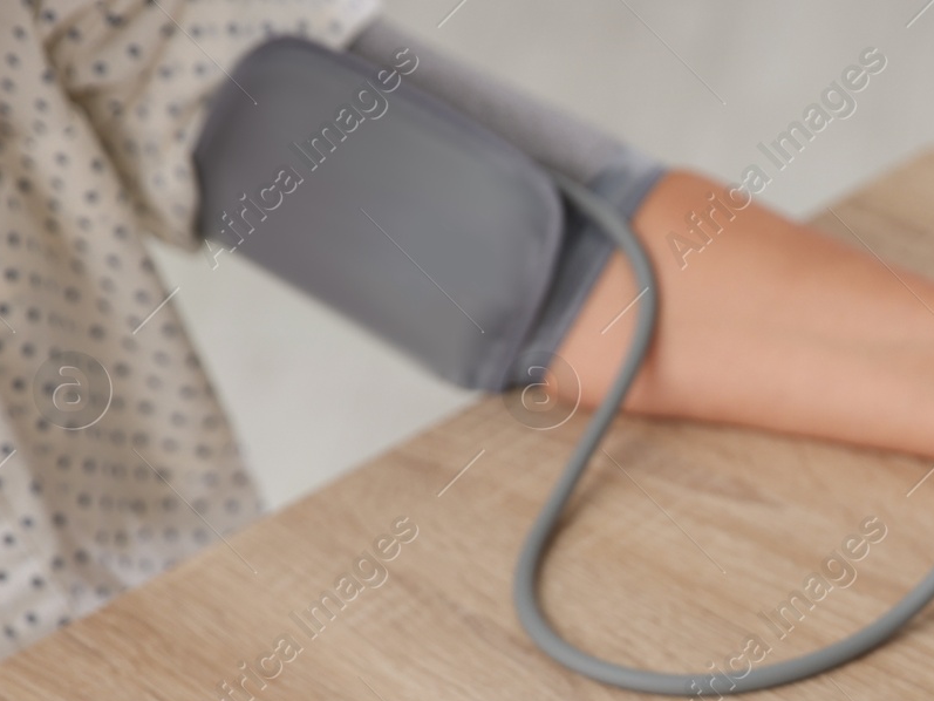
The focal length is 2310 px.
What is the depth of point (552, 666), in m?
0.756
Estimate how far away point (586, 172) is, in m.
0.890
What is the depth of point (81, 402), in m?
0.975
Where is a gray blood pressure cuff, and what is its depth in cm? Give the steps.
Position in the image: (410, 199)
Edge pixels: (212, 113), (594, 278)
Apparent span = √((594 - 212)² + (278 - 113)²) = 416 px
Physical span ≈ 16.0 cm
Depth = focal length × physical span / apparent span = 2310 × 16.0 / 416 = 88.8 cm
